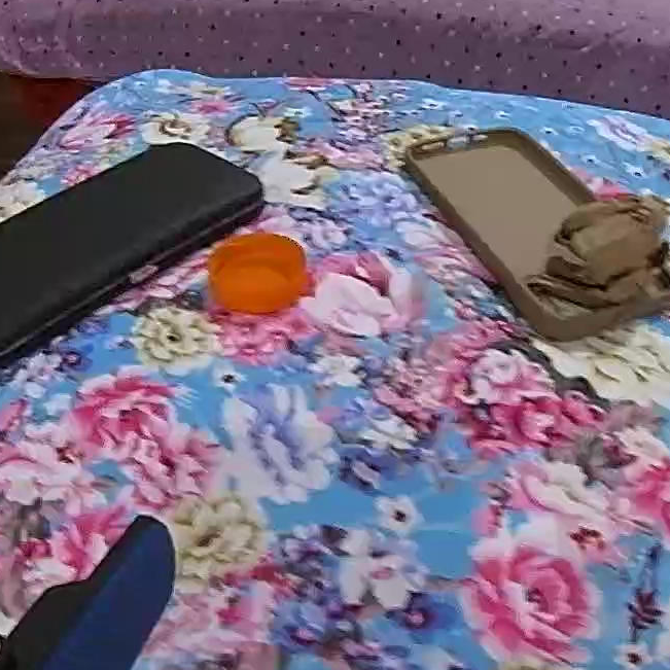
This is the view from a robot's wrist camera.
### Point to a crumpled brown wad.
(605,250)

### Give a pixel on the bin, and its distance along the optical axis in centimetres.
Not in the image

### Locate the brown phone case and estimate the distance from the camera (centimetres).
(505,204), 30.5 centimeters

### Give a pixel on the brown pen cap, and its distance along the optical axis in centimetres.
No brown pen cap in view

